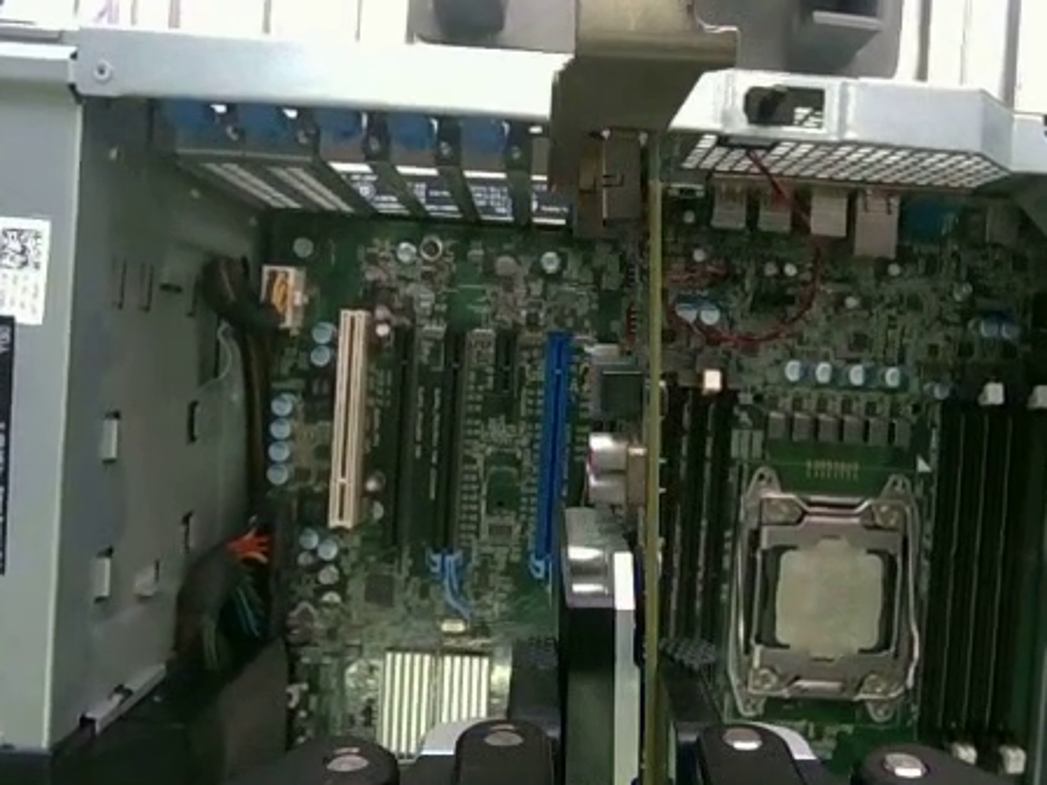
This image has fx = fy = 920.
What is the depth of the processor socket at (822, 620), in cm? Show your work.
True span ≈ 8.3 cm
Opposite edges: (822, 496), (822, 697)
Apparent span = 697 − 496 = 201 px
Depth = focal length × true span / apparent span = 920 × 8.3 / 201 = 38.0 cm
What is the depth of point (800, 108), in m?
0.228
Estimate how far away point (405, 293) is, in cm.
37.4
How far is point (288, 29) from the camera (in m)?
0.393
